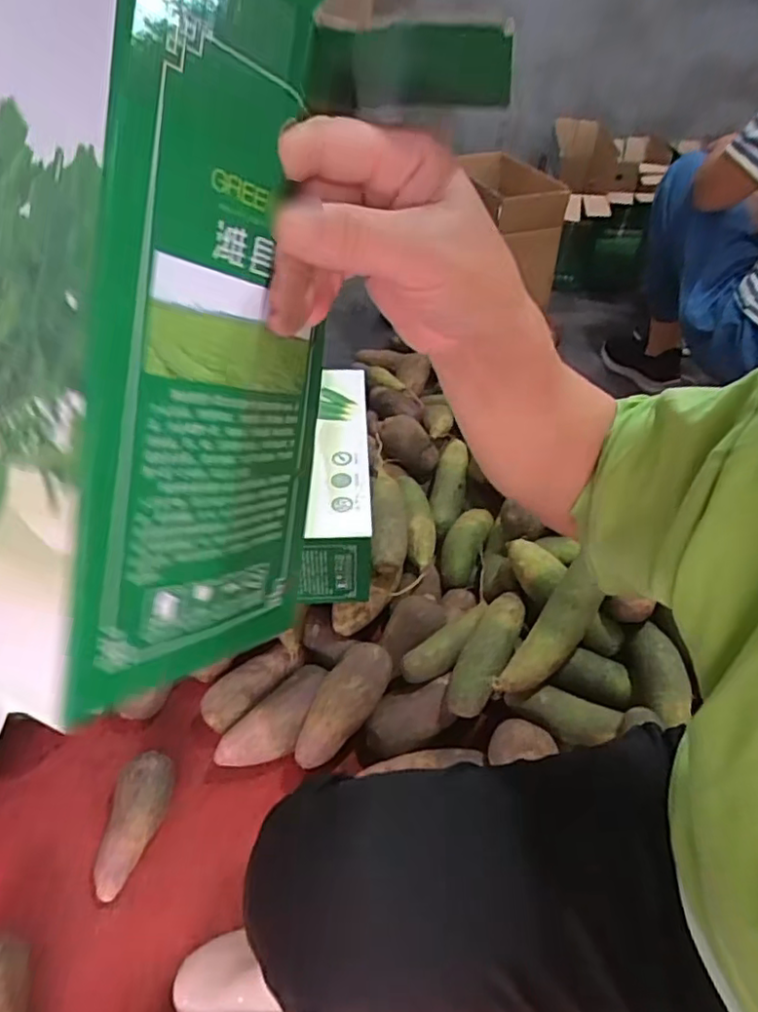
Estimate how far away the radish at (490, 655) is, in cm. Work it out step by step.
Endpoints: (515, 594), (455, 716)
Physical size: about 17.6 cm
Apparent size = sqrt((515 - 455)^2 + (716 - 594)^2) = 136 px
Focal length: about 620 px
Depth = focal length * physical size / apparent size = 620 * 17.6 / 136 = 80.2 cm
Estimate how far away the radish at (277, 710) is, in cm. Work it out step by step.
Endpoints: (219, 766), (325, 669)
Physical size: about 18.7 cm
Apparent size = sqrt((325 - 219)^2 + (766 - 669)^2) = 144 px
Depth = focal length * physical size / apparent size = 620 * 18.7 / 144 = 80.5 cm
